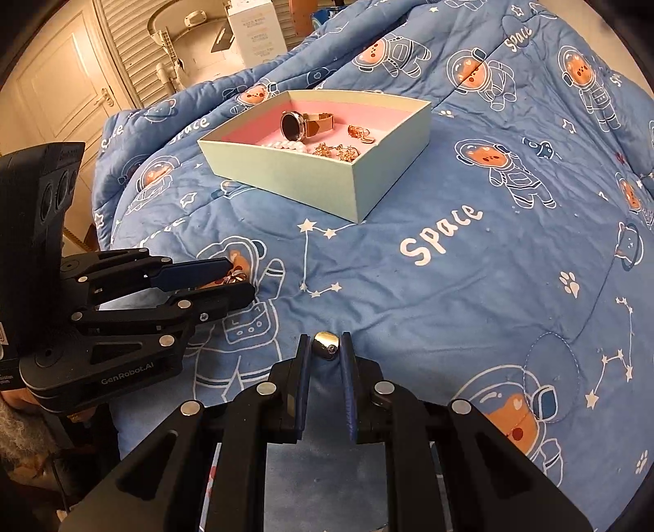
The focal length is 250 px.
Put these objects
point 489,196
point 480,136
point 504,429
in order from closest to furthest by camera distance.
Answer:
point 504,429 → point 489,196 → point 480,136

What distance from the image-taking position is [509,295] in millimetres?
119

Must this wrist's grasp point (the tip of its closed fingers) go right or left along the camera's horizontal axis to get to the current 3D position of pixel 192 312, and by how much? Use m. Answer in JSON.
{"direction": "left", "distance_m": 0.070}

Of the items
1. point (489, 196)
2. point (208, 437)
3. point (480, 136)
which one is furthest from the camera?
point (480, 136)

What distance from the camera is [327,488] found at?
0.275 ft

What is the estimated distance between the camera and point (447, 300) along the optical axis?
127mm

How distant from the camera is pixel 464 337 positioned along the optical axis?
114 mm

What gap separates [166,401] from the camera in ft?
0.368

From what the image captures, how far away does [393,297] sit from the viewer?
5.29 inches

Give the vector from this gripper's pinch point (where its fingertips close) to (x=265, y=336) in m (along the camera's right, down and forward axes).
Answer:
(-0.035, -0.003, 0.005)

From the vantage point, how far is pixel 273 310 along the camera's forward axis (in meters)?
0.143

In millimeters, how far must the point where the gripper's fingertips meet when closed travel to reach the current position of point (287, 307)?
33

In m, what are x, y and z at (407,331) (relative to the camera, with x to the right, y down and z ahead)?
(0.041, 0.029, 0.122)

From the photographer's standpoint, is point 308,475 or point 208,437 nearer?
point 208,437

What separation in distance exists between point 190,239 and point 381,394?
0.193 meters

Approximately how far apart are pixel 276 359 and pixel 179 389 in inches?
2.49

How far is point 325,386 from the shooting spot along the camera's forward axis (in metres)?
0.114

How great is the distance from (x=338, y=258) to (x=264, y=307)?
0.054 meters

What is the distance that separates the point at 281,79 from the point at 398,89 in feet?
0.584

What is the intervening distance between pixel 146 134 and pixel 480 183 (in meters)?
0.447

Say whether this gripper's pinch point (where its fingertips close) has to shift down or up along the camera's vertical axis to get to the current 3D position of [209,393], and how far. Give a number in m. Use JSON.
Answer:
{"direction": "down", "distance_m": 0.027}

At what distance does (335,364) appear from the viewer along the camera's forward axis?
0.392 ft

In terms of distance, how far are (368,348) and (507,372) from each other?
0.078m

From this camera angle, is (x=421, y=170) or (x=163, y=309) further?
(x=421, y=170)

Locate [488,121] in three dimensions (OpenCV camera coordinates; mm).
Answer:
(213, -204, 233)

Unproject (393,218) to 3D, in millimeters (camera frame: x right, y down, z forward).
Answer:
(47, -40, 168)

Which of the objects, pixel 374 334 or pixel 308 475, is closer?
pixel 308 475
